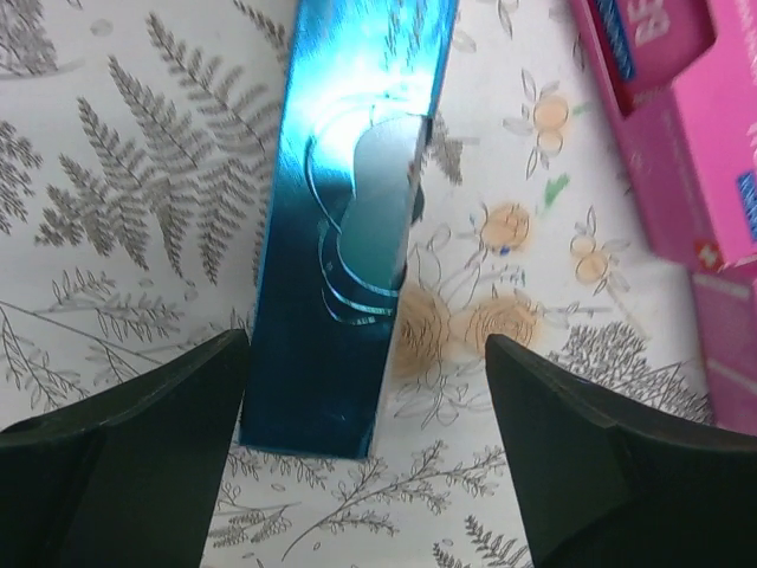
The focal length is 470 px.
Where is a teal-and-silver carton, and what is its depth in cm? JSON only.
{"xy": [369, 58], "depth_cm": 11.7}
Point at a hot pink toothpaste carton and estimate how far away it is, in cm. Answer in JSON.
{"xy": [681, 105], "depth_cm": 13.5}
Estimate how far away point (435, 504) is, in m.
0.201
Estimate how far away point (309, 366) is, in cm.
13.4
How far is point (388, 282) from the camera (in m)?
0.129
